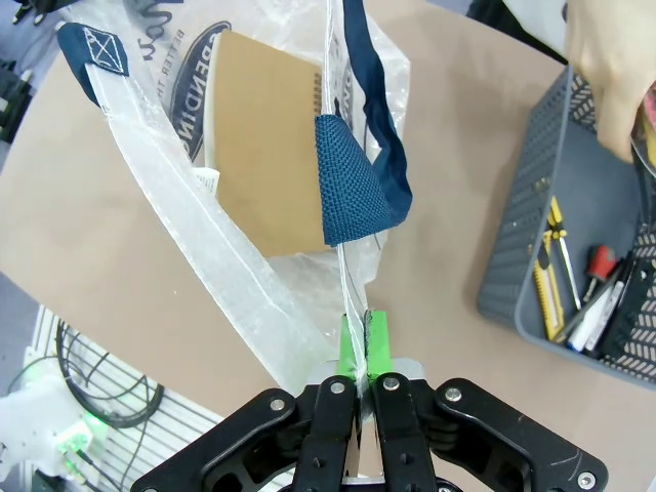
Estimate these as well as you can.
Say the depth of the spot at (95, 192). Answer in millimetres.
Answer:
429mm.
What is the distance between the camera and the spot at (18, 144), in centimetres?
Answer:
44.4cm.
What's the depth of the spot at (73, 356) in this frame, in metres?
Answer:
0.562m.
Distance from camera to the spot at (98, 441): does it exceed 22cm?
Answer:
Yes.
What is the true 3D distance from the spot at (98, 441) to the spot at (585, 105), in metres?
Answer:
0.931m.
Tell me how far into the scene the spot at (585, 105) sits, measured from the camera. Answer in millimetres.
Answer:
336mm.
